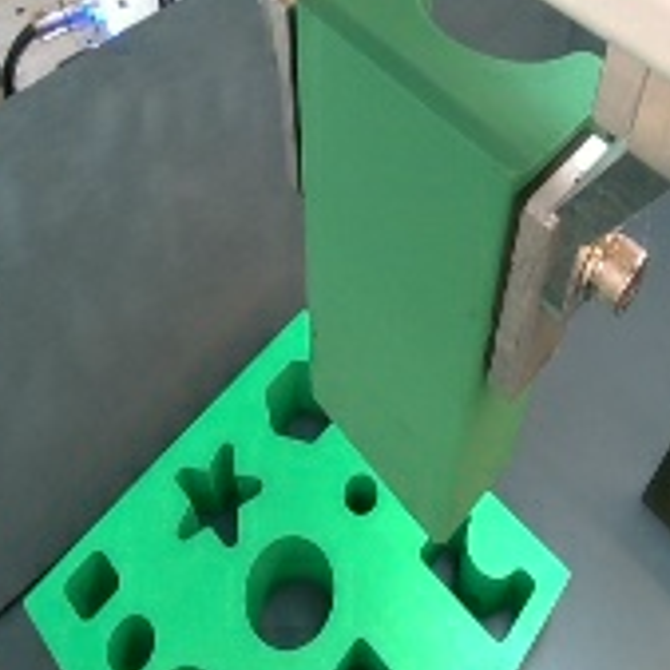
### What's the straight distance from the spot at pixel [390, 418] over to the spot at pixel [390, 105], in millimetres? Number only.
70

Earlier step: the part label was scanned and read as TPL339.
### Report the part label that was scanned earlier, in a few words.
TPL339

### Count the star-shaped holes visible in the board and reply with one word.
One

### quick q: the green board near [160, 664] under 400 millimeters from the cam? Answer yes or no.
yes

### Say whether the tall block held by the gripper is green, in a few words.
Yes, it is green.

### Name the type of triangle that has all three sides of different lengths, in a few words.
A scalene triangle

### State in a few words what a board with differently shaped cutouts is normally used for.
Matching and inserting shaped pieces

### Let me know how far beyond the spot at pixel [390, 105] the spot at pixel [271, 509] sits along the viewing direction. [millimetres] Number only.
261

### If you stretched a string from the spot at pixel [259, 77] straight to the green board near [160, 664], how long would it be, in millimetres? Number only.
309

